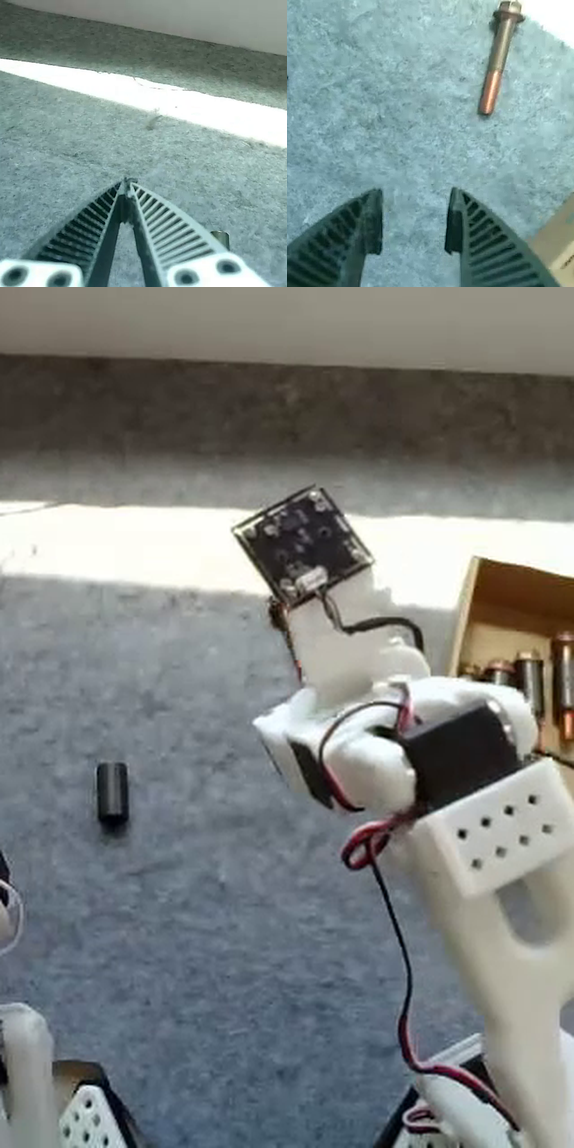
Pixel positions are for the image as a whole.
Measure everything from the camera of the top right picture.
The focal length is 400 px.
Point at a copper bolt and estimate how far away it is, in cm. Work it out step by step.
Pixel: (498, 56)
Edge pixels: (493, 110), (511, 0)
Span in pixels = √((511 - 493)² + (110 - 0)²) = 111 px
Actual span ≈ 7.0 cm
Depth = focal length × actual span / span in pixels = 400 × 7.0 / 111 = 25.2 cm
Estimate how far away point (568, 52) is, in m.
0.267
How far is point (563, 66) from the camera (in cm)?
26.5
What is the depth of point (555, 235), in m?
0.221
